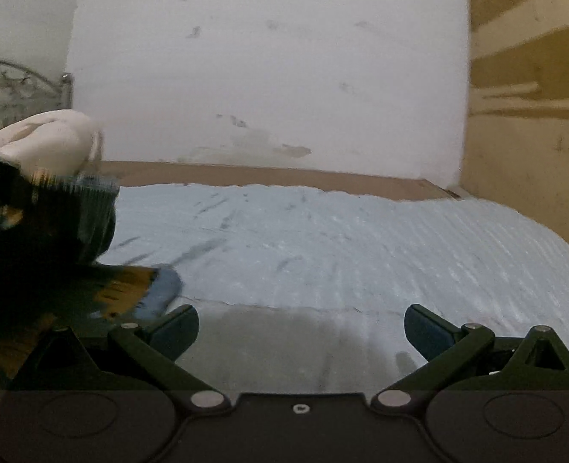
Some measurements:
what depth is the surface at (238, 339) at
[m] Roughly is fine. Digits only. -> 0.2
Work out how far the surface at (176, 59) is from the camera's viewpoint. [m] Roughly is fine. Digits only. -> 1.4
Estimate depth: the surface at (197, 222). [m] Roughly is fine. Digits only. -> 0.5
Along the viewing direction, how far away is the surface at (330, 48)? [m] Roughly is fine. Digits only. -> 1.3
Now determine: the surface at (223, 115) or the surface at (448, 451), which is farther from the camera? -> surface at (223, 115)
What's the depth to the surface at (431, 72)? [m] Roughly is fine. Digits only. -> 1.3
